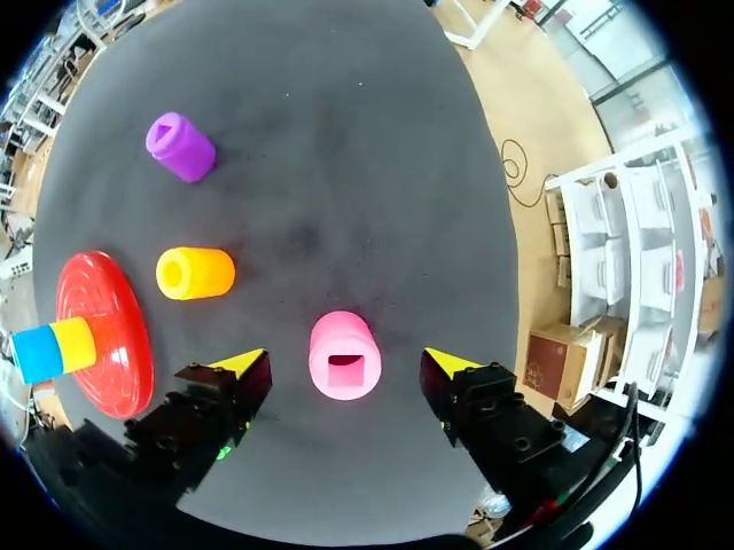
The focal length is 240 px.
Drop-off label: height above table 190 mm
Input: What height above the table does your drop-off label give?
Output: 190 mm
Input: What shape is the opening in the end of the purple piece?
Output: The opening in the end of the purple piece looks angular rather than round.
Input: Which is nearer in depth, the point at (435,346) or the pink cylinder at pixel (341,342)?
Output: The pink cylinder at pixel (341,342), it seems.
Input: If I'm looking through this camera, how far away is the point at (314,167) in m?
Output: It's roughly 0.159 meters from the lens.
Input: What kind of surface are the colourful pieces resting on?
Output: They are resting on a smooth, dark grey surface.
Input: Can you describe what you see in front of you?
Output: Several brightly coloured cylindrical pieces and a round red base with a post are on a dark surface, with the two black and yellow jaws of a gripper at the bottom. Around the surface is a room with a light floor, white shelving holding bins, and cardboard boxes.
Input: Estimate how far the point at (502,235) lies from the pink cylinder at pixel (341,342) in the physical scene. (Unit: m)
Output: 0.154 meters or so.
